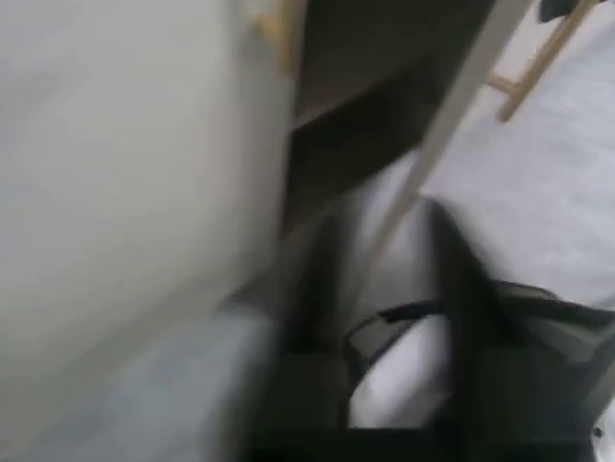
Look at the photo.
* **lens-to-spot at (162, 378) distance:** 72cm
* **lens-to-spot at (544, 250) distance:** 89cm
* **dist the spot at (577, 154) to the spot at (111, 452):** 106cm
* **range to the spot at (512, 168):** 98cm
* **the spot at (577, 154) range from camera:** 101cm
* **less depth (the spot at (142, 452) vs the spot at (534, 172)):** the spot at (142, 452)
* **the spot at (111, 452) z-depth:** 67cm
